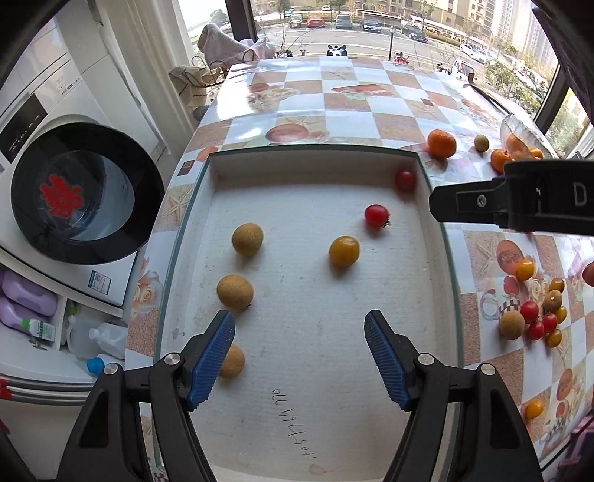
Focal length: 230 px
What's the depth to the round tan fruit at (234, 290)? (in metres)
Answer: Close to 0.151 m.
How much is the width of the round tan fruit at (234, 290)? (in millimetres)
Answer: roughly 26 mm
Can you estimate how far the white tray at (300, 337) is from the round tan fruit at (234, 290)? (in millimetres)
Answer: It comes to 57 mm.
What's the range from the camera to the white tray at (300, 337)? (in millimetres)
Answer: 156 mm or so.
